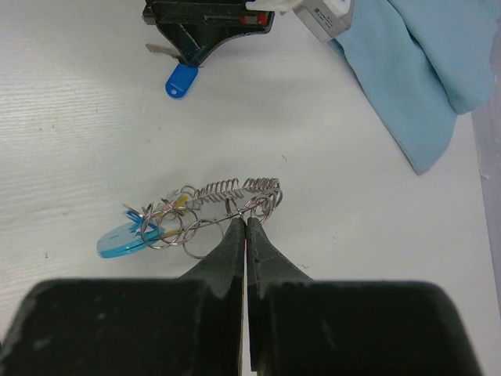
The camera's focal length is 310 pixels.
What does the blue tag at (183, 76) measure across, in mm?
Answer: approx. 21 mm
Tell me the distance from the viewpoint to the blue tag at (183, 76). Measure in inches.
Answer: approx. 12.5 in
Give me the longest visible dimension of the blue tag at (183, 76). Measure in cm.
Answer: approx. 3.8 cm
